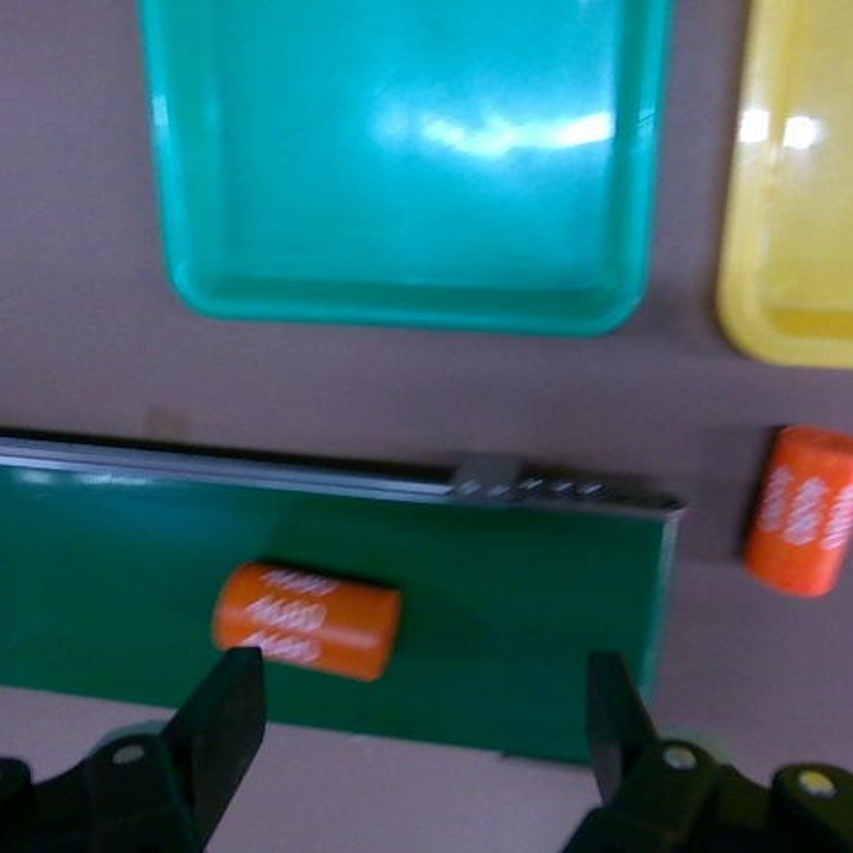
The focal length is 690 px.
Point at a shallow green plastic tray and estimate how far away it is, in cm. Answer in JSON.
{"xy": [393, 160], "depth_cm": 35.9}
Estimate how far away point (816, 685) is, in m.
0.421
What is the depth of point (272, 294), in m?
0.374
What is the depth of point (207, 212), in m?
0.375
